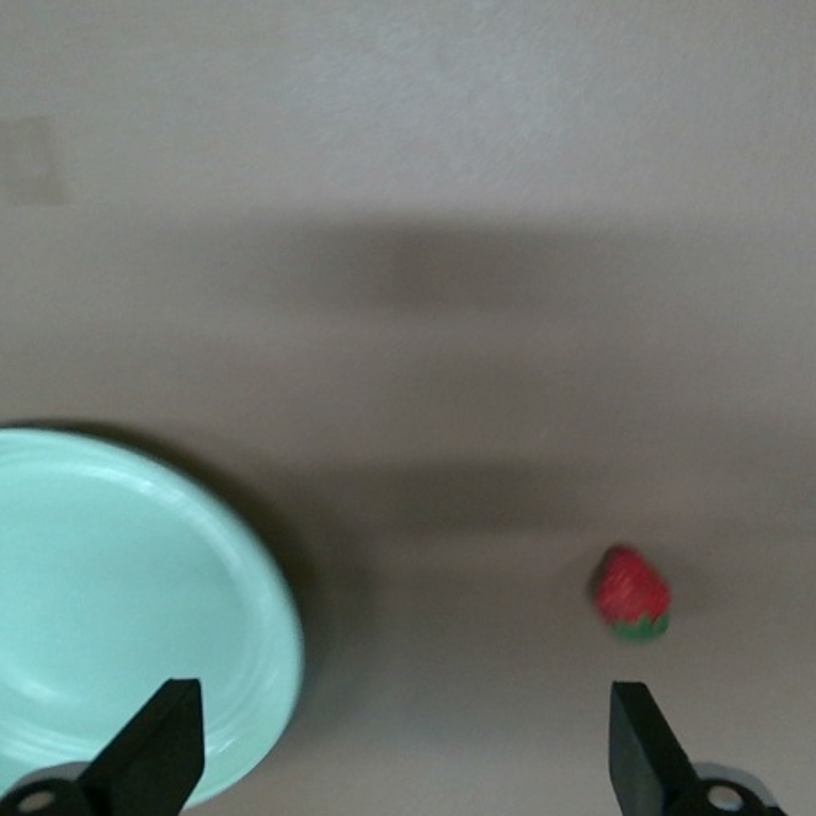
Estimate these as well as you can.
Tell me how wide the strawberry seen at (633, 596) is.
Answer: The span of the strawberry seen at (633, 596) from edge to edge is 3.9 centimeters.
